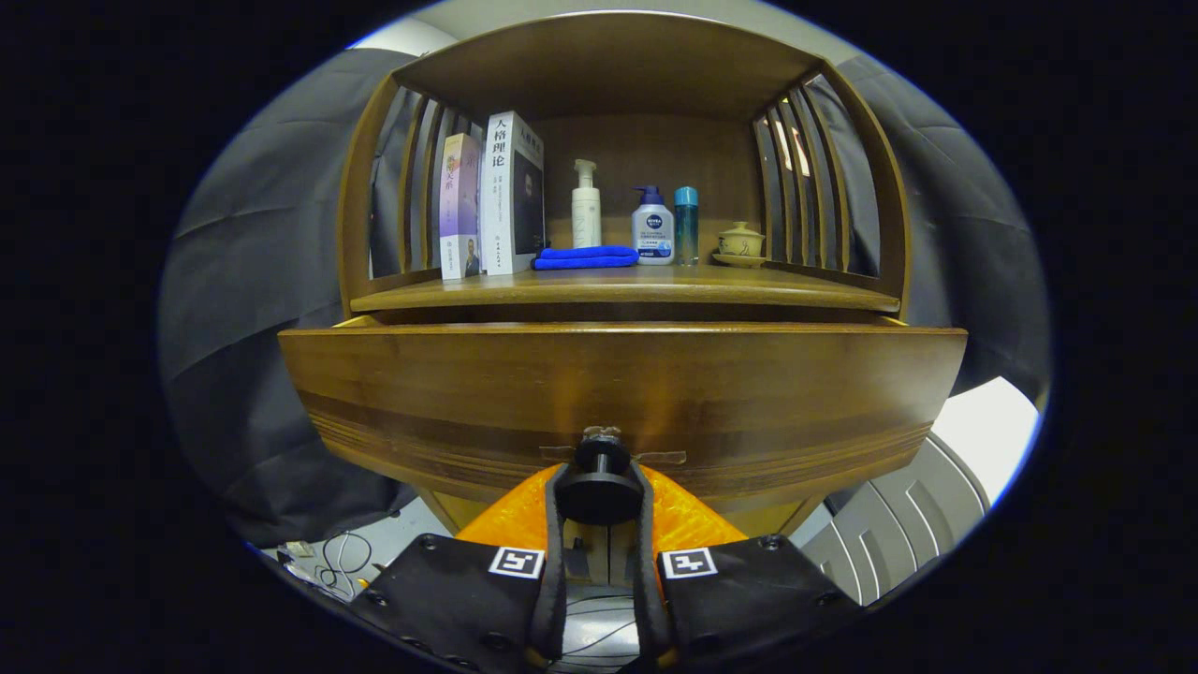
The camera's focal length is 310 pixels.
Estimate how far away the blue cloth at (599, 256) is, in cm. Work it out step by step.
Physical size: about 13.1 cm
Opposite edges: (534, 259), (637, 255)
Size in pixels = sqrt((637 - 534)^2 + (259 - 255)^2) = 103 px
Depth = focal length * physical size / size in pixels = 310 * 13.1 / 103 = 39.4 cm
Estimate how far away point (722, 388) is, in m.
0.126
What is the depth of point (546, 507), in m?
0.094
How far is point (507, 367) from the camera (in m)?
0.130
